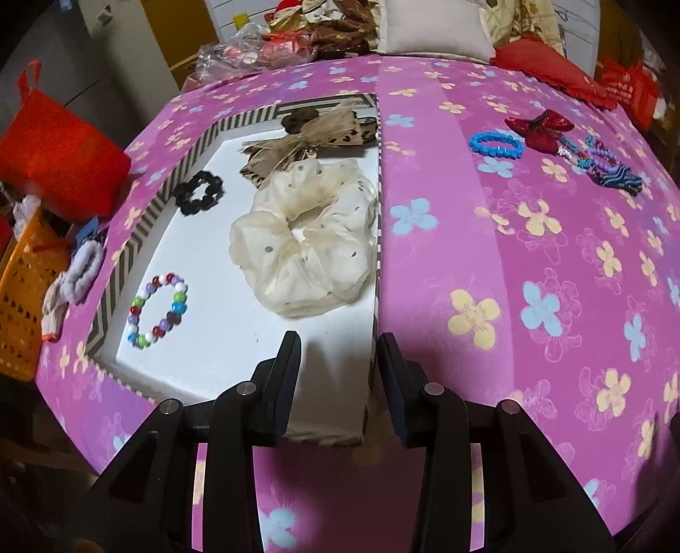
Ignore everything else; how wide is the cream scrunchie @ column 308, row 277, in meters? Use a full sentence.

Side to side, the width of the cream scrunchie @ column 308, row 277 is about 0.090 meters.

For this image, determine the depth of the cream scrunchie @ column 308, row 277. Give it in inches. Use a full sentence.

Looking through the camera, the cream scrunchie @ column 308, row 277 is about 6.0 inches away.

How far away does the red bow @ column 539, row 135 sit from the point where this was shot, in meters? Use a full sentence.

The red bow @ column 539, row 135 appears at a camera distance of 0.213 meters.

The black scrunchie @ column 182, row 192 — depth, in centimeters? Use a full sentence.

In this image, the depth of the black scrunchie @ column 182, row 192 is roughly 24.0 centimeters.

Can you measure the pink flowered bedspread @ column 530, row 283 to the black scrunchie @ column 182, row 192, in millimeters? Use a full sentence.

distance from the pink flowered bedspread @ column 530, row 283 to the black scrunchie @ column 182, row 192 is roughly 331 millimeters

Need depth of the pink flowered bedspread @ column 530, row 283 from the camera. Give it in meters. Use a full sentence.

The pink flowered bedspread @ column 530, row 283 lies at roughly 0.146 meters from the camera.

